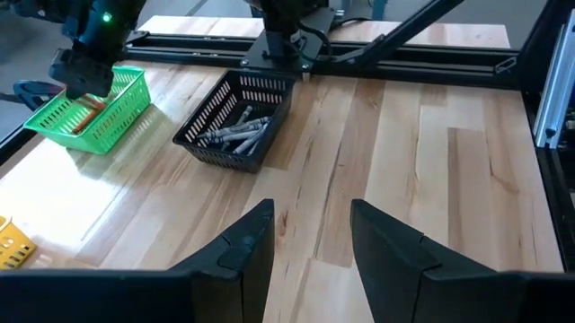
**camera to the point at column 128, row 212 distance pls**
36.3 cm

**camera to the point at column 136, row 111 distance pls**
46.8 cm

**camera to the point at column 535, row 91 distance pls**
38.8 cm

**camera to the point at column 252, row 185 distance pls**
36.4 cm

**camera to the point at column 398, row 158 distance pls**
36.1 cm

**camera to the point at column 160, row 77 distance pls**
54.7 cm

